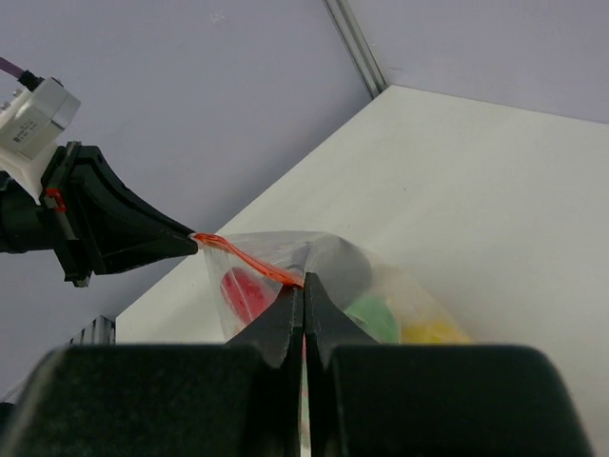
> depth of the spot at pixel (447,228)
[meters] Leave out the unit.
0.427
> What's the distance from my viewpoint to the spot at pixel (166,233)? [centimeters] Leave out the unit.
32.4
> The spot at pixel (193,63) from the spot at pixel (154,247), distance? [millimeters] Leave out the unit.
419
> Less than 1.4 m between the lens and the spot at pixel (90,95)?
yes
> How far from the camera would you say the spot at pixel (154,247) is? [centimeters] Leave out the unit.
32.5
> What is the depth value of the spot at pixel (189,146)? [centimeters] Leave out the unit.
67.4
